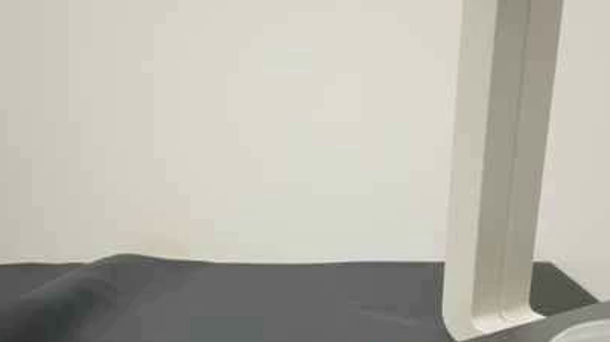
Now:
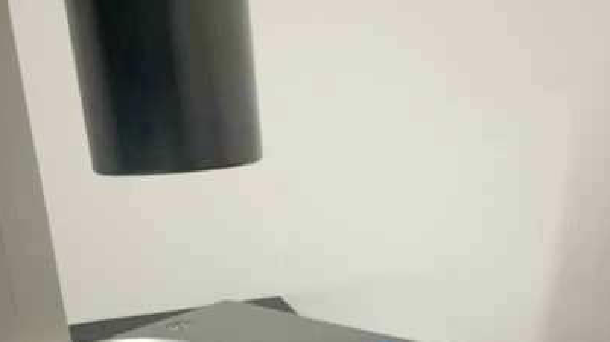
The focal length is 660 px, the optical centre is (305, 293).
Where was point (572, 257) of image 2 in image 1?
out of view
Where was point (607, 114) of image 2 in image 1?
out of view
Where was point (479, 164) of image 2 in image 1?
out of view
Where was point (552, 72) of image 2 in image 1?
out of view
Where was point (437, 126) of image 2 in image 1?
out of view
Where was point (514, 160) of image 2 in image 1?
out of view
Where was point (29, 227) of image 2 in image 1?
[524, 206]
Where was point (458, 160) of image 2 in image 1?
out of view
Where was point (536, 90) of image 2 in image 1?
out of view
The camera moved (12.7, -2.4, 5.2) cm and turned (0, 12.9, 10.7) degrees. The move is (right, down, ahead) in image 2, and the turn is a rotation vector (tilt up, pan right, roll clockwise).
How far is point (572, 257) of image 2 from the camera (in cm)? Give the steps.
Match in image 1: out of view, so can't triangulate
Depth by eye: about 30.8 cm
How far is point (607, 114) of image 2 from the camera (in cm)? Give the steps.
Match in image 1: out of view, so can't triangulate
Depth by eye: about 27.4 cm
